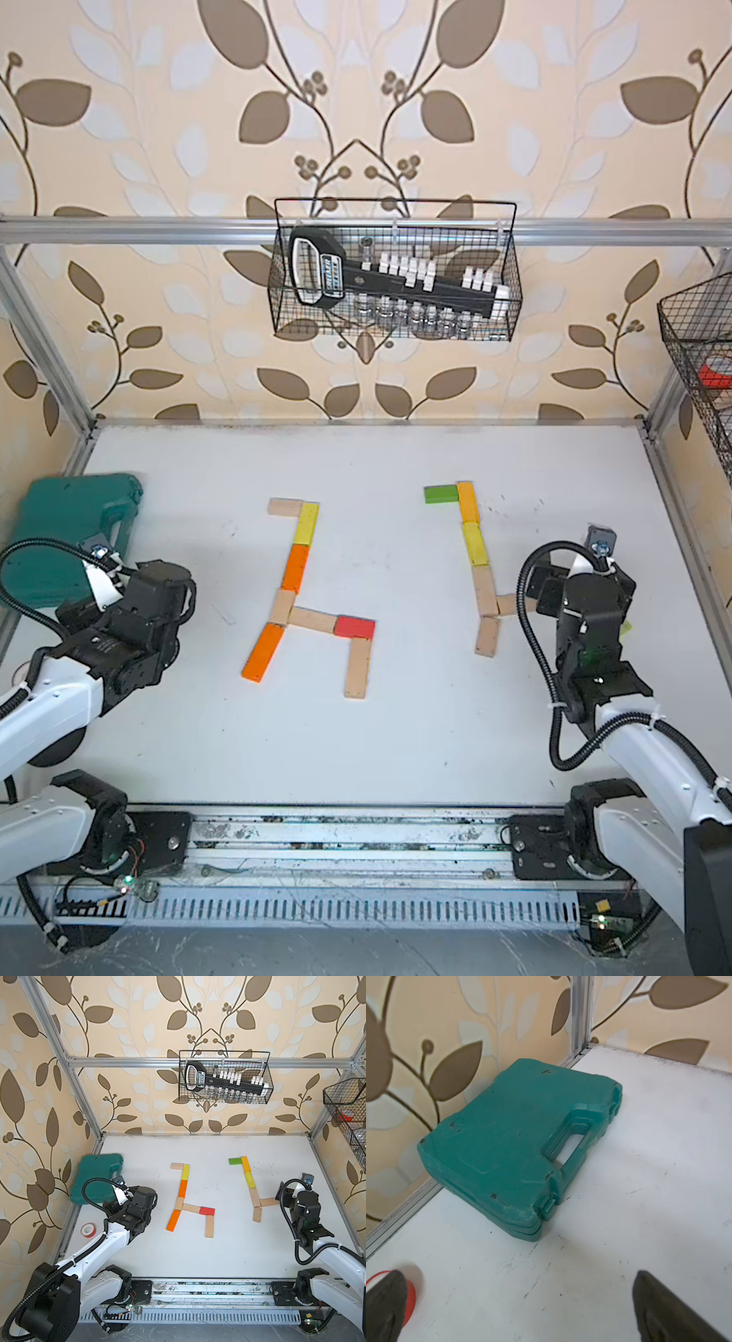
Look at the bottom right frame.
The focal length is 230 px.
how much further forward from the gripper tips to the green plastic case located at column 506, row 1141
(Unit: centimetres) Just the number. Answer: 18.4
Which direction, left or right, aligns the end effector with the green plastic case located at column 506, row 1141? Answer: left
